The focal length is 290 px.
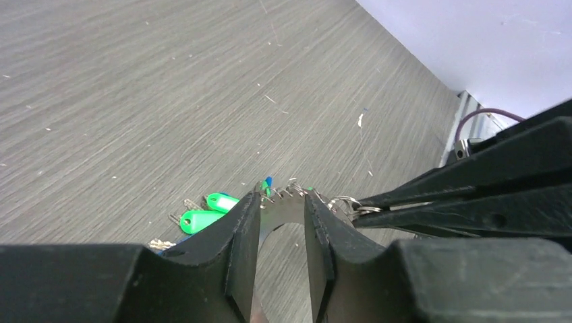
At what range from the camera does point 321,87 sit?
439 mm

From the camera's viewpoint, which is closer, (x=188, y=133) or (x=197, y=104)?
(x=188, y=133)

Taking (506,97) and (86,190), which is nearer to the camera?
(86,190)

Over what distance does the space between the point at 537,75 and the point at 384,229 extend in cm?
47.4

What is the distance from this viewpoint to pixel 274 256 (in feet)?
0.963

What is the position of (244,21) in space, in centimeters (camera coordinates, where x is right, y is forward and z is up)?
(-6.1, 43.1, 21.1)

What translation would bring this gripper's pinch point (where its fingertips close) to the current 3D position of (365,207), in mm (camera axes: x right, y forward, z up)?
(54, 38, -11)

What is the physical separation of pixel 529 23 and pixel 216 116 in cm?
57.1

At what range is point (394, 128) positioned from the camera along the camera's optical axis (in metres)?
0.473

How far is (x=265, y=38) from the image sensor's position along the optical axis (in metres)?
0.436

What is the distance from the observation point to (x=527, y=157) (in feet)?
0.445

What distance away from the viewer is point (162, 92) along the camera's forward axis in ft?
1.054

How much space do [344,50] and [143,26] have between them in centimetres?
32.1

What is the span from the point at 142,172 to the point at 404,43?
1.958 feet

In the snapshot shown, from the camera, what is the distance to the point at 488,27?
542mm

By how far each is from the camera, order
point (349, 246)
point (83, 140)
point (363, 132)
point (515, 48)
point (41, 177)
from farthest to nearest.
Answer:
point (515, 48)
point (363, 132)
point (83, 140)
point (41, 177)
point (349, 246)

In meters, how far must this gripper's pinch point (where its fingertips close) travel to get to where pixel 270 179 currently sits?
0.178

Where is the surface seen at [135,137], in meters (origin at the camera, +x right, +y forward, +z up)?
(-0.149, 0.286, 0.026)

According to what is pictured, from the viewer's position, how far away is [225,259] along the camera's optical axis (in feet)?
0.226

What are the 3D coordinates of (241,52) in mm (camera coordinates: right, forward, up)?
(-62, 401, 154)

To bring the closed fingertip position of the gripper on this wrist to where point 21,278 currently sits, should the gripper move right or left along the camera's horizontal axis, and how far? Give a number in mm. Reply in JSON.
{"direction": "left", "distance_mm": 27}

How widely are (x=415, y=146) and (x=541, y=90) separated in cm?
32.5

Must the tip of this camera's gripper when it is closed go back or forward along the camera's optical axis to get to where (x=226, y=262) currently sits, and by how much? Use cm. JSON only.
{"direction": "back", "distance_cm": 8.1}

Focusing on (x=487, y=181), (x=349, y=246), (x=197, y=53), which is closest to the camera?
(x=349, y=246)

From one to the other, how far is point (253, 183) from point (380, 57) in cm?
38.7

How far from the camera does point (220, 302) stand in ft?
0.208

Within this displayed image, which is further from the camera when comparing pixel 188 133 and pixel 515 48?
pixel 515 48
